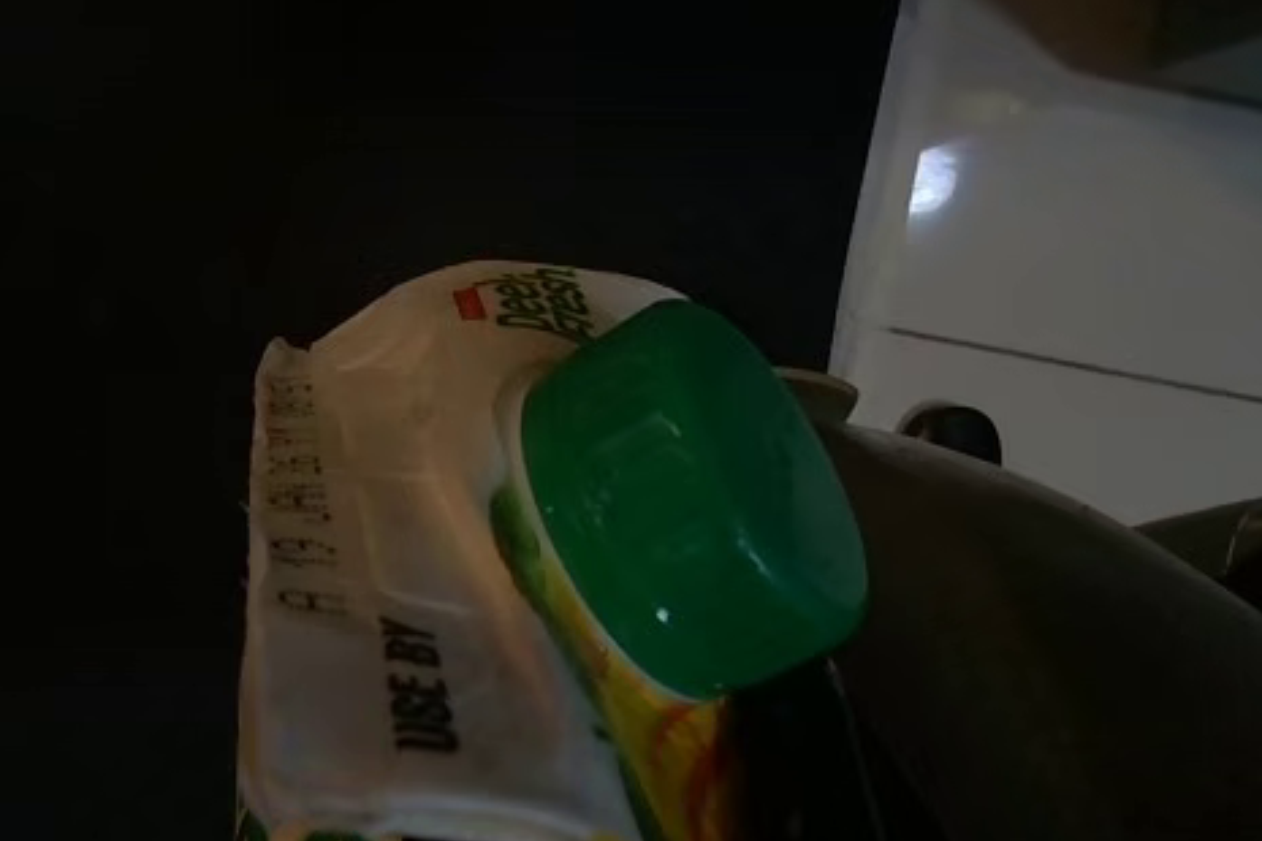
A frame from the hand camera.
Which way the green cap near (x=677, y=503) moves to reach the carton near (x=443, y=671), left or right in the image: left.
Considering only the image's vertical axis, the way the carton near (x=443, y=671) lies from the green cap near (x=677, y=503) is down.
